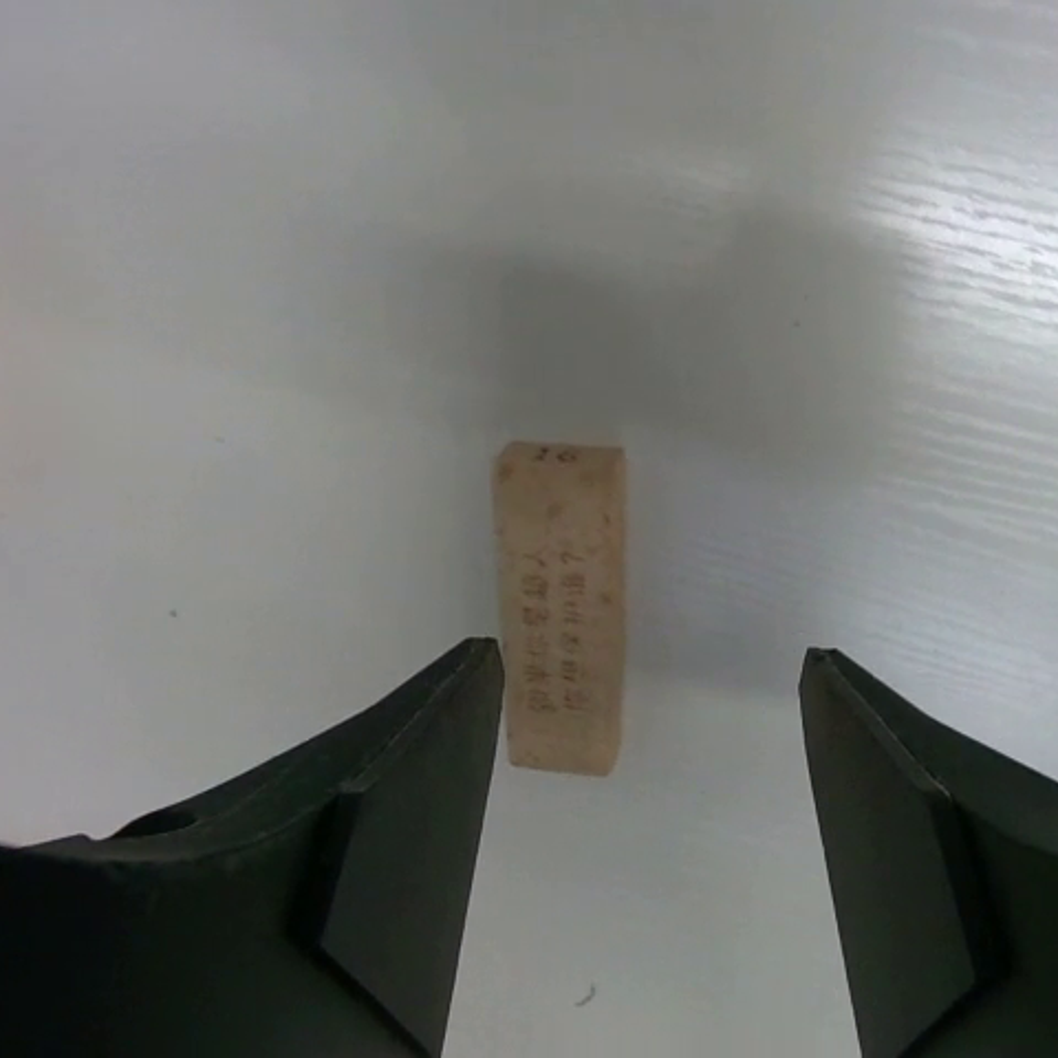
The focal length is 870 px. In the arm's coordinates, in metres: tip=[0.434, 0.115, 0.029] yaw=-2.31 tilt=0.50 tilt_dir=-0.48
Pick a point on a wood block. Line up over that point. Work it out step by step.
Wood block: at (558, 494)
Spot straight below the gripper: (672, 567)
Error right in the image ≈ -0.021 m
Error up in the image ≈ 0.020 m
Image right, in the arm's axes = (cos(yaw), sin(yaw)) = (cos(-2.31), sin(-2.31)) = (-0.674, -0.739)
Image up, in the arm's axes = (-sin(yaw), cos(yaw)) = (0.739, -0.674)
Move = error right * image right + error up * image up = -0.021 * (-0.674, -0.739) + 0.020 * (0.739, -0.674) = (0.029, 0.002) m
Target = tip + move = (0.434, 0.115) + (0.029, 0.002) = (0.463, 0.117) m
Distance to move = sqrt(0.029^2 + 0.002^2) = 0.029 m
Lined up before moving (within 0.02 m)? 0.029 >= 0.02, so no
